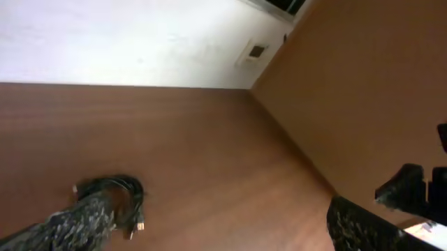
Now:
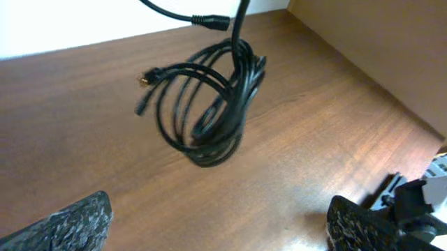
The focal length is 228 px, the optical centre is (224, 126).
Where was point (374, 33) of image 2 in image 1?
[317, 127]
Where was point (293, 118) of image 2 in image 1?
[244, 194]
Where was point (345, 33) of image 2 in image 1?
[295, 121]
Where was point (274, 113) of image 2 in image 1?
[228, 186]
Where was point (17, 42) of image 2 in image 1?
out of view
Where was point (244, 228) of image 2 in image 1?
out of view
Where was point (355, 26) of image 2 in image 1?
[303, 118]
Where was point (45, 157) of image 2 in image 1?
out of view
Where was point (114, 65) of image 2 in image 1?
[77, 111]
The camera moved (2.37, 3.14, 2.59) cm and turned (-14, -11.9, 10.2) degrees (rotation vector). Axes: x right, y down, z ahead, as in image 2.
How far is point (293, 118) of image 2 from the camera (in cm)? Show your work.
Match in image 1: (244, 194)
Lens distortion: small
With the camera's turn undone = (244, 194) rotated by (14, 11.9, -10.2) degrees = (299, 129)
Disparity in y = 129 - 118 = 11 px
Pixels from centre = 129 - 126 = 3 px
Depth = (focal length * move down - pixels from centre * move ahead) / disparity = (228 * 3.14 - 3 * 2.59) / 11 = (715.92 - 7.77) / 11 = 708.15 / 11 = 64.4 cm
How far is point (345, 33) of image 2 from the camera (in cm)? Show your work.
Match in image 1: (295, 121)
Lens distortion: small
With the camera's turn undone = (295, 121) rotated by (14, 11.9, -10.2) degrees = (348, 41)
Disparity in y = 41 - 33 = 8 px, too small to triangulate
Depth ≈ 90.4 cm
